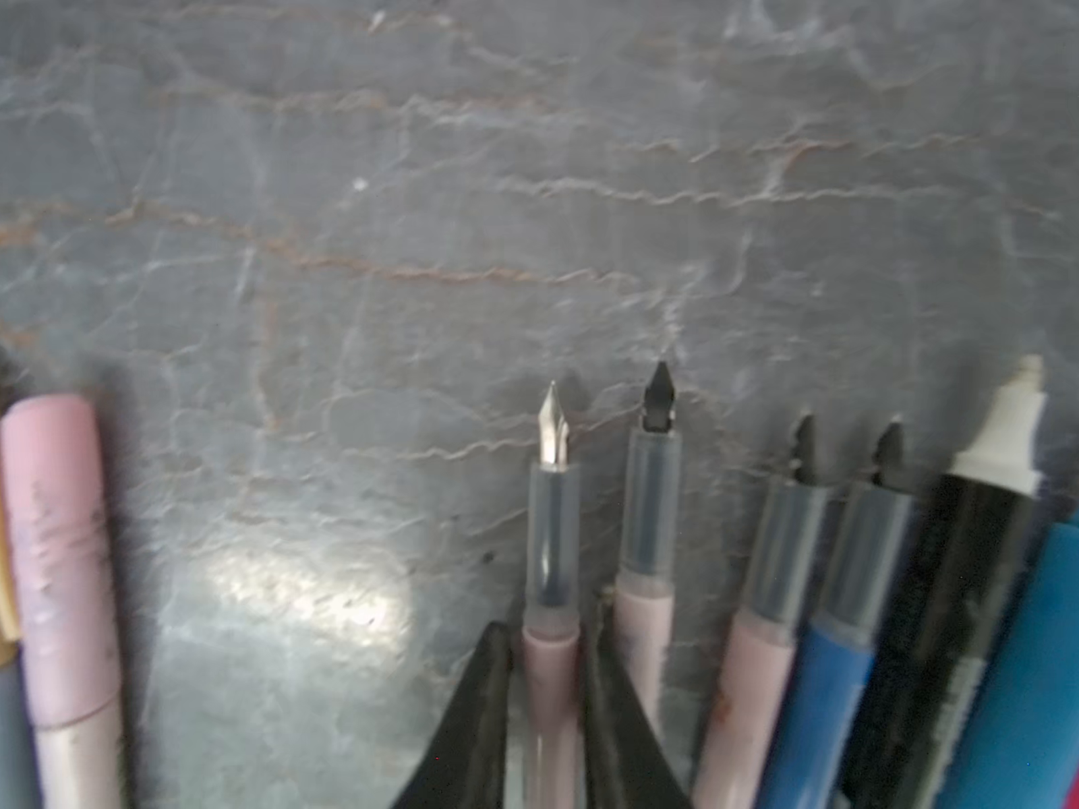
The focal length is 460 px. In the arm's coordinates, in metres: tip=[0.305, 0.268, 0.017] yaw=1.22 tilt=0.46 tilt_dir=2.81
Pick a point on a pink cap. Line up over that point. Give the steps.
Pink cap: at (54, 553)
Spot straight below the gripper: (537, 649)
Offset right in the picture ≈ -0.090 m
Offset up in the picture ≈ 0.022 m
Picture right, in the arm's axes = (cos(yaw), sin(yaw)) = (cos(1.22), sin(1.22)) = (0.344, 0.939)
Picture up, in the arm's axes = (-sin(yaw), cos(yaw)) = (-0.939, 0.344)
Move = offset right × picture right + offset up × picture up = -0.090 × (0.344, 0.939) + 0.022 × (-0.939, 0.344) = (-0.052, -0.077) m
Goal = tip + move = (0.305, 0.268) + (-0.052, -0.077) = (0.253, 0.191) m
Distance to move = √((-0.052)² + (-0.077)²) = 0.093 m
Lined up before the move (within 0.02 m)? 0.093 ≥ 0.02, so no
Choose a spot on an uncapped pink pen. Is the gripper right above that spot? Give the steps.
Uncapped pink pen: at (551, 533)
Spot straight below the gripper: (537, 649)
Offset right in the picture ≈ 0.002 m
Offset up in the picture ≈ 0.023 m
Picture right, in the arm's axes = (cos(yaw), sin(yaw)) = (cos(1.22), sin(1.22)) = (0.344, 0.939)
Picture up, in the arm's axes = (-sin(yaw), cos(yaw)) = (-0.939, 0.344)
Move = offset right × picture right + offset up × picture up = 0.002 × (0.344, 0.939) + 0.023 × (-0.939, 0.344) = (-0.021, 0.010) m
Goal = tip + move = (0.305, 0.268) + (-0.021, 0.010) = (0.284, 0.278) m
Distance to move = √((-0.021)² + 0.010²) = 0.023 m
Lined up (within 0.02 m)? 0.023 ≥ 0.02, so no
